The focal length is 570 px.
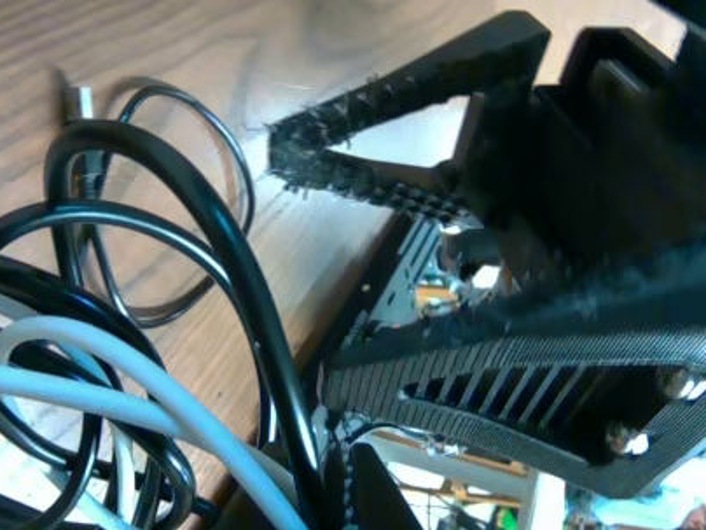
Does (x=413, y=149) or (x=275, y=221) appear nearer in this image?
(x=275, y=221)

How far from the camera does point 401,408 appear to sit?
11.0 cm

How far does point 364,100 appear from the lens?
14.7 centimetres

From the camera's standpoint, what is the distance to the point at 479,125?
16.1 centimetres

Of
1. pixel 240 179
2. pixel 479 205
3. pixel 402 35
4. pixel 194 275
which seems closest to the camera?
pixel 479 205

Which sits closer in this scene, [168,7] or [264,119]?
[168,7]

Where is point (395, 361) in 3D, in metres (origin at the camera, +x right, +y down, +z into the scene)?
(0.007, 0.017, 0.100)

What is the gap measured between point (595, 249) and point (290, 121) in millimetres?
83

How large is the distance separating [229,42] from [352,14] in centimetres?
14.9

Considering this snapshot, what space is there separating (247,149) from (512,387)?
246 mm

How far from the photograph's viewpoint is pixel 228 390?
1.069 ft

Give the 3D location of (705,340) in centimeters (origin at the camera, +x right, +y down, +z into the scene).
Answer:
(5.5, 1.2, 9.2)

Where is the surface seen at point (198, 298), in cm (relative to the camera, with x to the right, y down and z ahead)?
(-8.1, 1.7, 29.3)

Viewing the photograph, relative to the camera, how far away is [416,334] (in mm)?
101

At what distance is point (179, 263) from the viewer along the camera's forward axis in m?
0.280

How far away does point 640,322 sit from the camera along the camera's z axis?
0.303 feet

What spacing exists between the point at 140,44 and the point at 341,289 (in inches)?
9.66

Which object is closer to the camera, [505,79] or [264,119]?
[505,79]

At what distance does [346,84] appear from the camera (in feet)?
1.376

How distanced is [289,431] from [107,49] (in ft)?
0.684

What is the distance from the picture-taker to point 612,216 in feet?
0.443

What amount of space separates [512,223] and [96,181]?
162mm

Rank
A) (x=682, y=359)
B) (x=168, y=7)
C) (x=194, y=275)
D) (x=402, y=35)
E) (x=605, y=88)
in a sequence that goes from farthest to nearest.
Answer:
(x=402, y=35)
(x=194, y=275)
(x=168, y=7)
(x=605, y=88)
(x=682, y=359)
